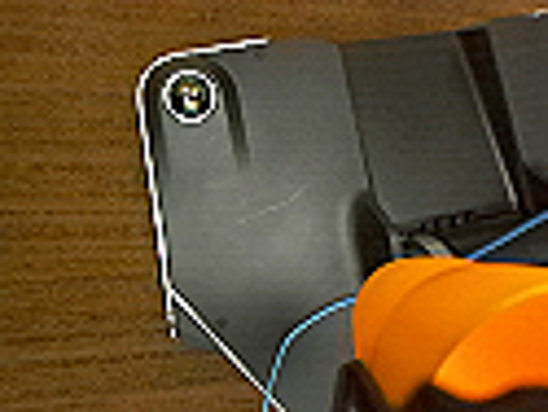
[request] Any idea how far the point at x=484, y=72 is from the point at pixel x=501, y=335? Answer in a sentence.
[reply] As the crow flies, the point at x=484, y=72 to the point at pixel x=501, y=335 is 420 mm.
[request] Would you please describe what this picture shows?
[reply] A dark grey plastic object with a round screw-like fitting near its corner lies on a brown wood-grain surface, with a smooth orange part and thin blue and white lines in front of it.
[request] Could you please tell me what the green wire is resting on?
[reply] The thin wire is blue, not green.
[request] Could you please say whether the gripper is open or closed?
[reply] Sorry, that can't be told from this view.
